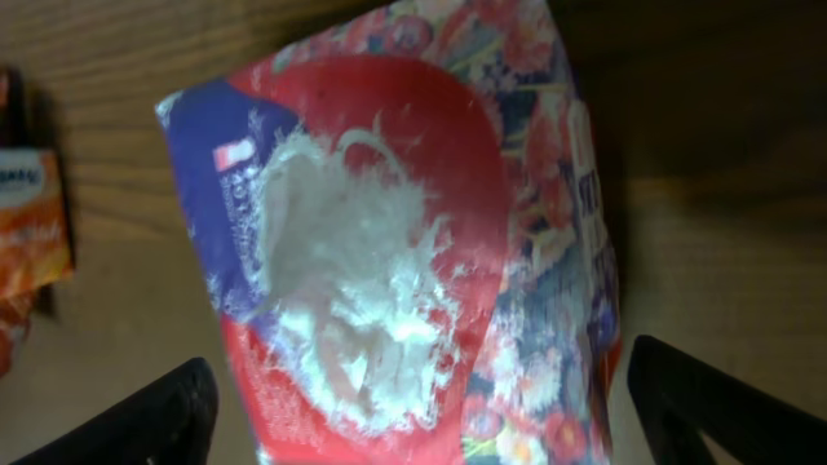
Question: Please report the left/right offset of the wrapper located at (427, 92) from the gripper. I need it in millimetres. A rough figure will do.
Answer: right by 4

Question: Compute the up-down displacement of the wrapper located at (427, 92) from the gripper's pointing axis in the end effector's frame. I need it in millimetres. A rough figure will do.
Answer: up by 60

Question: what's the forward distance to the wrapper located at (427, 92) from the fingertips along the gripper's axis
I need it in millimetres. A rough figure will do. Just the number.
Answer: 28

